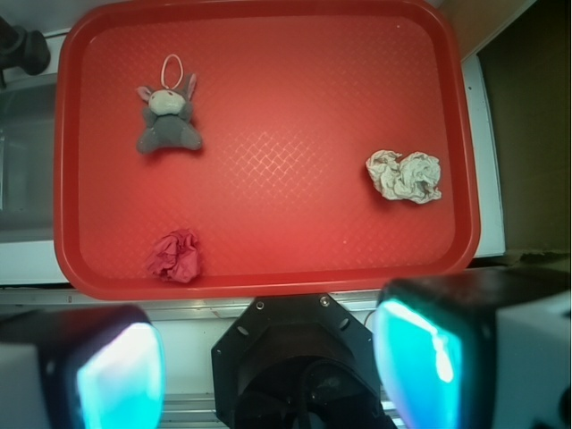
From this vantage point, how far off is the spot at (200, 175) (inches)? Answer: ~11.5 inches.
Camera-to-spot at (77, 73) range (inches)? Answer: ~11.4 inches.
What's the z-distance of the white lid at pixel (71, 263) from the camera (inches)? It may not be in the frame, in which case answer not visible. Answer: not visible
distance from camera to the red tray at pixel (296, 54) (inches)? It may not be in the frame, in which case answer not visible. Answer: ~11.7 inches.
